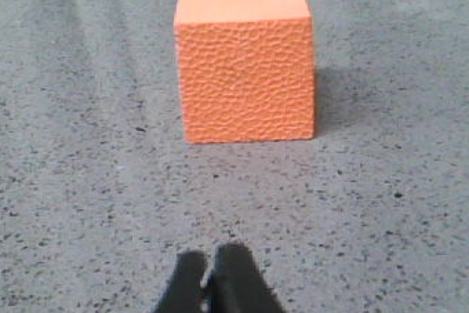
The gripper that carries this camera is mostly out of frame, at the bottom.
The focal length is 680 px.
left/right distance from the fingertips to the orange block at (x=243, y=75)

right 1.0 centimetres

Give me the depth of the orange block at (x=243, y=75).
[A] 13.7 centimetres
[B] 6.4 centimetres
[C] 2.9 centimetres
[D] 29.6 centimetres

[D]

